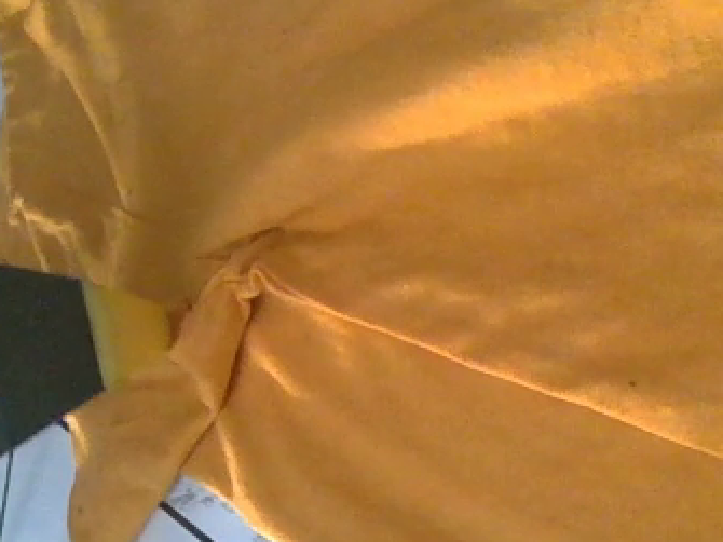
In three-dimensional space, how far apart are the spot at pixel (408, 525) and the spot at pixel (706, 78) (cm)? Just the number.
14.5
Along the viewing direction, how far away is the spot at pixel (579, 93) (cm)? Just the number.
21.9
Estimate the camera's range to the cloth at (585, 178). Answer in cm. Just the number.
21.6
